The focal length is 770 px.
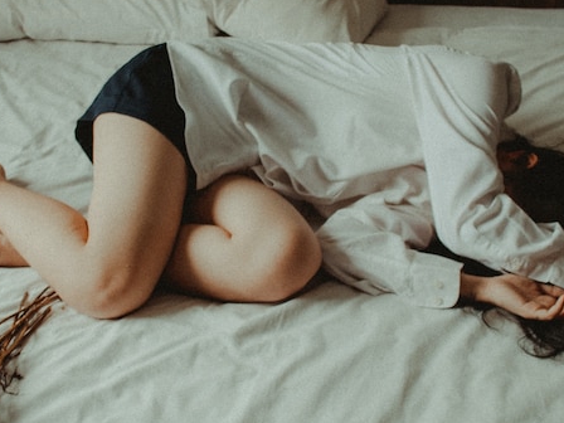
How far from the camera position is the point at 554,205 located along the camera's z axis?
1.27 meters

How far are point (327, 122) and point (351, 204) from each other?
0.47 feet

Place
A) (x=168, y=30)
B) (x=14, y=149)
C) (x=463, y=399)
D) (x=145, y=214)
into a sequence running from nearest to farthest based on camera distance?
(x=463, y=399) → (x=145, y=214) → (x=14, y=149) → (x=168, y=30)

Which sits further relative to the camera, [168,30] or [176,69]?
[168,30]

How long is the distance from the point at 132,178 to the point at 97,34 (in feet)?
3.03

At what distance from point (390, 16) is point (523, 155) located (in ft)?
2.96

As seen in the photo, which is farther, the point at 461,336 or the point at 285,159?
the point at 285,159

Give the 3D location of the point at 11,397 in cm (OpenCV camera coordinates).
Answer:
(-34, 24, 99)

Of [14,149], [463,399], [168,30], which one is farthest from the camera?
[168,30]

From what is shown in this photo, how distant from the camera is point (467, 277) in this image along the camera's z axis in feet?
3.77

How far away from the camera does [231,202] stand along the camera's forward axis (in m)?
1.24

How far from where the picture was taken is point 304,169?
1256 millimetres

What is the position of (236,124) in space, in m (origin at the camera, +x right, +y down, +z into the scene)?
(-0.08, -0.14, 1.26)

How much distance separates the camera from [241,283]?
1.14 m

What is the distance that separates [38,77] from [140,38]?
0.28 m

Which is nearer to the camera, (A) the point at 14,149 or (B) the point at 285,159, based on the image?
(B) the point at 285,159

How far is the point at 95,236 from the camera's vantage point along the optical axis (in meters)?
1.15

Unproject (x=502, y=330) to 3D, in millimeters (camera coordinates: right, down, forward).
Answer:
(310, 167, 1089)

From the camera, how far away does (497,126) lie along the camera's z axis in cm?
119

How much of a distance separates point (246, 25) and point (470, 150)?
2.83 ft

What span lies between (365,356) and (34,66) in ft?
4.10

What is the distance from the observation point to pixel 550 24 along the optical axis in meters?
2.00

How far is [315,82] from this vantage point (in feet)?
4.34
